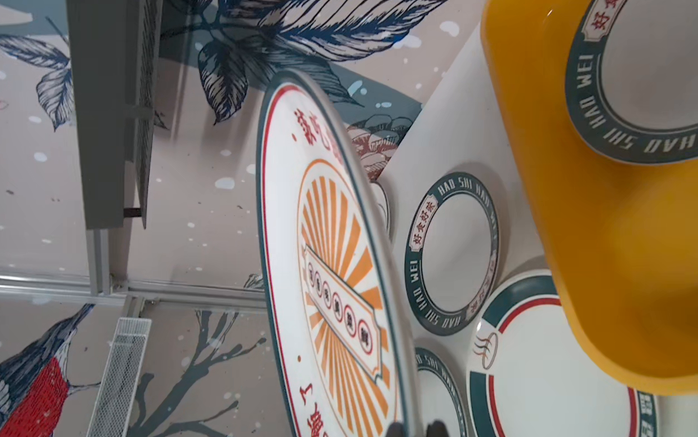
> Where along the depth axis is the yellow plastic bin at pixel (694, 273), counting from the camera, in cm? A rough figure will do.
In this image, the depth of the yellow plastic bin at pixel (694, 273) is roughly 20 centimetres.
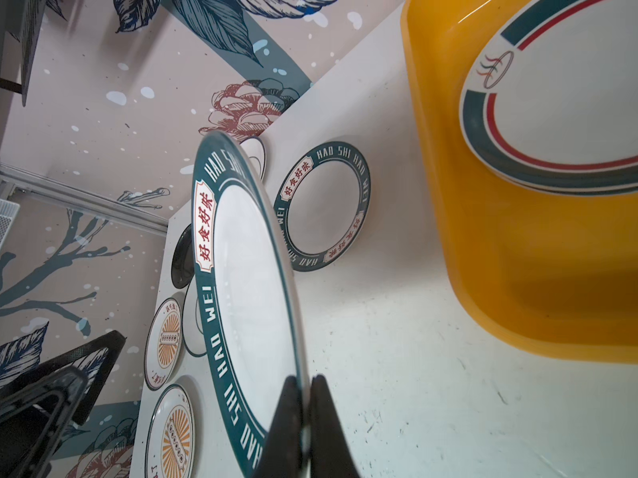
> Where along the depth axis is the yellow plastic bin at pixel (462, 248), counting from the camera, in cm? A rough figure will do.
In this image, the depth of the yellow plastic bin at pixel (462, 248) is roughly 21 centimetres.
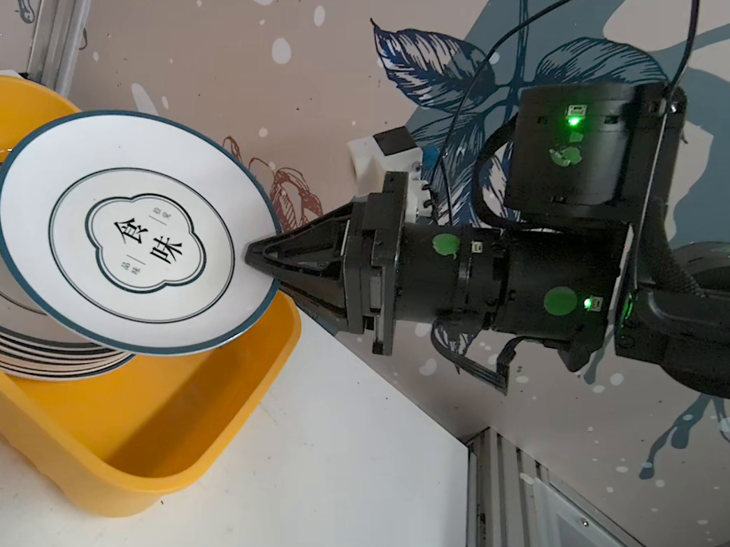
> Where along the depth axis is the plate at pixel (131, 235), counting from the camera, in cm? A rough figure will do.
In this image, the depth of the plate at pixel (131, 235) is roughly 28 centimetres.
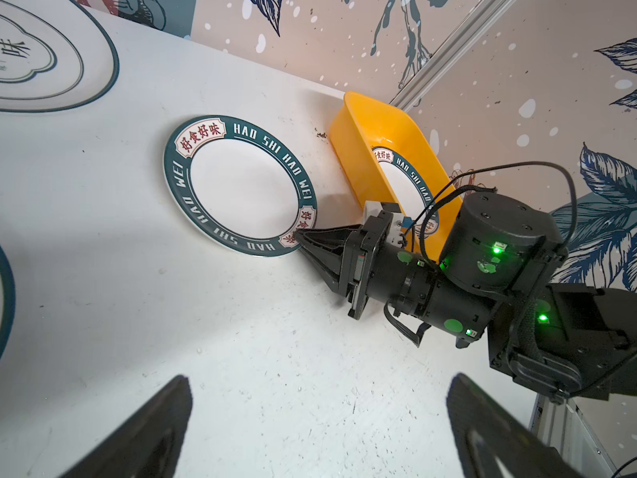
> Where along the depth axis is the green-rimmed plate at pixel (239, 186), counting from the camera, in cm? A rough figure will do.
In this image, the depth of the green-rimmed plate at pixel (239, 186) is roughly 31 centimetres.
